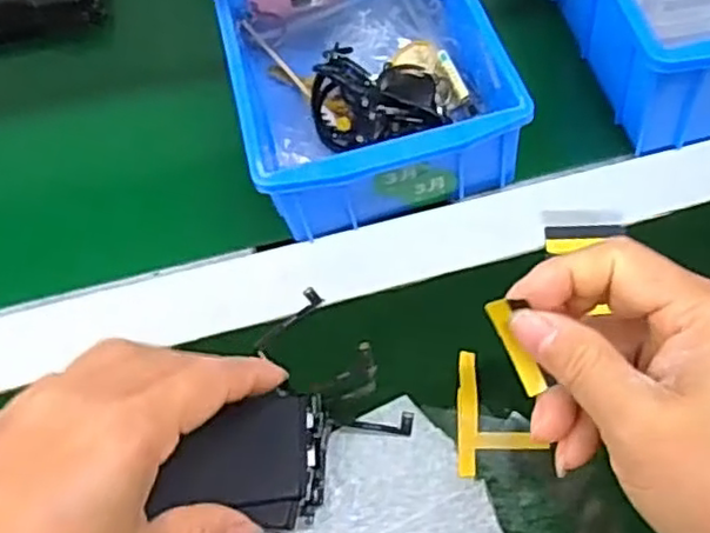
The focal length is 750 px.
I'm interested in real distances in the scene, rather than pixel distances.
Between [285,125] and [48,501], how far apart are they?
9.24 inches

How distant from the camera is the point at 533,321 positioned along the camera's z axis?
0.25 meters

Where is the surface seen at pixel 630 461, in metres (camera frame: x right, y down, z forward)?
(0.083, 0.058, 0.216)

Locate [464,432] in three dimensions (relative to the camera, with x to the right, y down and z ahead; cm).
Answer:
(5.0, 7.2, 33.2)

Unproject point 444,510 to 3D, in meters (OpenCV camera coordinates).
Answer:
(0.040, 0.101, 0.318)

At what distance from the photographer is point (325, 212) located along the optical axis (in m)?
0.38

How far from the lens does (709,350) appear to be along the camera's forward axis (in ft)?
0.69

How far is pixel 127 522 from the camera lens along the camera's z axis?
26.0 centimetres

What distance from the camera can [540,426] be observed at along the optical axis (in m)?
0.25

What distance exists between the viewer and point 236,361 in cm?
30.0

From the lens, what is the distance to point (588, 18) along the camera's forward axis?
1.356ft

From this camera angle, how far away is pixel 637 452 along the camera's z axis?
0.21 meters

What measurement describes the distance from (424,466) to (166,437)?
11.2 centimetres

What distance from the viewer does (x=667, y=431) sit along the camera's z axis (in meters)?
0.21
